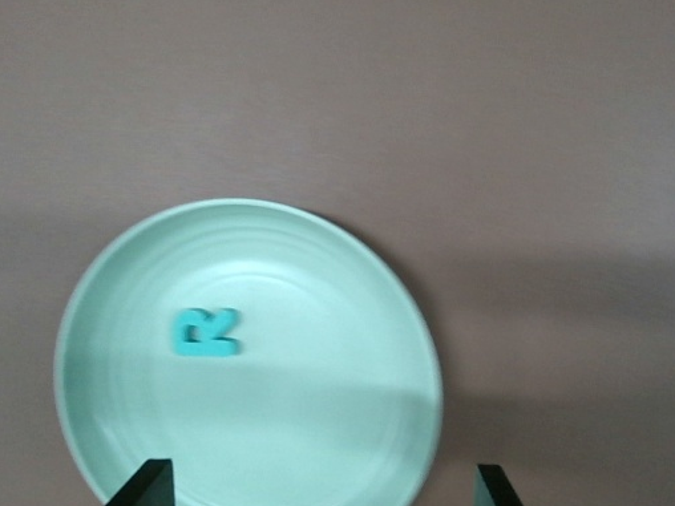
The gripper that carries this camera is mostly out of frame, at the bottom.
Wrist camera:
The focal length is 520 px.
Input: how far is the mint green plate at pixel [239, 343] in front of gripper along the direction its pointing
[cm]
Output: Roughly 11.7 cm ahead of the tips.
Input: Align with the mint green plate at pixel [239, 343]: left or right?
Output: From what I can see, left.
